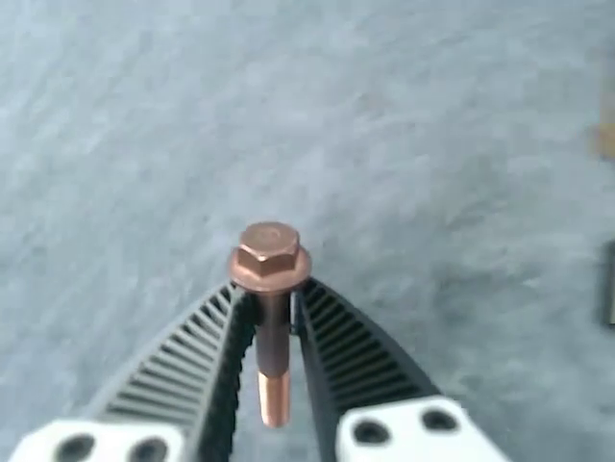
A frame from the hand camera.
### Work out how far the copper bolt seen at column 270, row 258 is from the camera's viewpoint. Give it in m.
0.106

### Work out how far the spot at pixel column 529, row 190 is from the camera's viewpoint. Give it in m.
0.197

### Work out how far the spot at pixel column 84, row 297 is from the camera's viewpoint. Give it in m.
0.195

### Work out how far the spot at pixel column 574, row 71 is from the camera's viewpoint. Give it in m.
0.218

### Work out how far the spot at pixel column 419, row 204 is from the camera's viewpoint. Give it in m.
0.197

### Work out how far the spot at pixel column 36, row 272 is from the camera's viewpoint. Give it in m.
0.203

